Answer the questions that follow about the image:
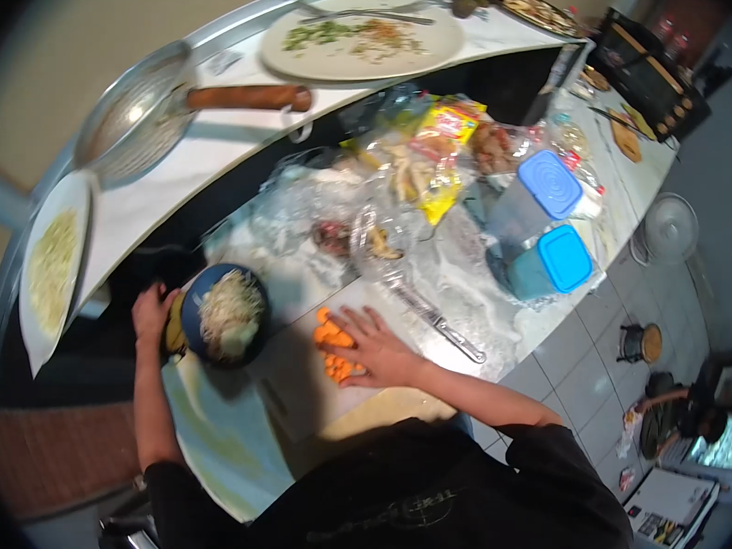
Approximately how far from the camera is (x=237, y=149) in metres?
0.23

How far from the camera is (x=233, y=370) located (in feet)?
1.58

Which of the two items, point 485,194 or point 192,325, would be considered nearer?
point 192,325

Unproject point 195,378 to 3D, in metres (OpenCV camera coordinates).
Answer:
(-0.356, 0.216, 0.488)

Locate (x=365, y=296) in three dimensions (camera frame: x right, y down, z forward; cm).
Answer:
(0.0, 3.9, 51.0)

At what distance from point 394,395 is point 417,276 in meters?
0.22

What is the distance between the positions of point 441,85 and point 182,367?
2.992ft

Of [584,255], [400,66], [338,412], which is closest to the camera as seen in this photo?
[400,66]

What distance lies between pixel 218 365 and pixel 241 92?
48.9cm

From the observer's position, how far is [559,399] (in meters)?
1.21

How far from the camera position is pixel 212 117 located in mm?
244

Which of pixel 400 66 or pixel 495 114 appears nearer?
pixel 400 66

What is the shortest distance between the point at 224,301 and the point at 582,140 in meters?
0.93

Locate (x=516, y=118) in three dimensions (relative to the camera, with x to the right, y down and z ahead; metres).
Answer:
(0.367, -0.387, 0.556)

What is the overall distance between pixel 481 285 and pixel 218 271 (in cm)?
51.9

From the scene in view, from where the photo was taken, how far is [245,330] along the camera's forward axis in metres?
0.46

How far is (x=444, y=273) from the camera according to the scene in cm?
52.5

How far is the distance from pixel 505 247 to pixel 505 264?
3.5 cm

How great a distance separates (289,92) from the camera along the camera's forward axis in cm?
15.8

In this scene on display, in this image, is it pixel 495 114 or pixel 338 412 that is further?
pixel 495 114

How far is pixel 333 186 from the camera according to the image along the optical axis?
1.646ft

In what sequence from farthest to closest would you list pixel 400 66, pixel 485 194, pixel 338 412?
1. pixel 485 194
2. pixel 338 412
3. pixel 400 66

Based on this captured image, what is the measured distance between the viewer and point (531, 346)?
48.2 cm
